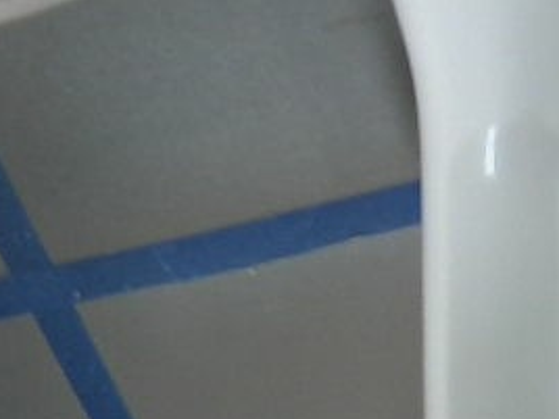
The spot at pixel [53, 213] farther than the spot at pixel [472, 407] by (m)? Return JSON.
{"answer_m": 0.086}
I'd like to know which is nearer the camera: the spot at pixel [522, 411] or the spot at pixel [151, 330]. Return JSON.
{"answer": "spot at pixel [522, 411]"}
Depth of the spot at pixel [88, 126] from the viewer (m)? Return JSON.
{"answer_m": 0.199}
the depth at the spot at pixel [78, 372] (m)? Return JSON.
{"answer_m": 0.227}
